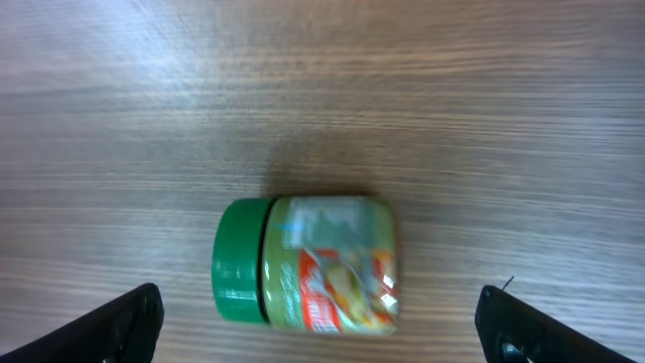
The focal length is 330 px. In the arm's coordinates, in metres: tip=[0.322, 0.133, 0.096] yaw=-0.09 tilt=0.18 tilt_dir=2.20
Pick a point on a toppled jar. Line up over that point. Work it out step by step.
Toppled jar: pixel (306, 264)
Spot straight below the gripper: (335, 217)
Gap right in the image ≈ -0.012 m
Gap up in the image ≈ -0.017 m
Image right, in the arm's axes = (cos(yaw), sin(yaw)) = (cos(-0.09), sin(-0.09)) = (0.996, -0.090)
Image up, in the arm's axes = (-sin(yaw), cos(yaw)) = (0.090, 0.996)
Move = gap right · image right + gap up · image up = -0.012 · (0.996, -0.090) + (-0.017) · (0.090, 0.996) = (-0.013, -0.016) m
Target = tip + move = (0.322, 0.133) + (-0.013, -0.016) = (0.309, 0.117) m
Length of the move = √((-0.013)² + (-0.016)²) = 0.021 m
Already lined up (within 0.02 m)? 0.021 ≥ 0.02, so no
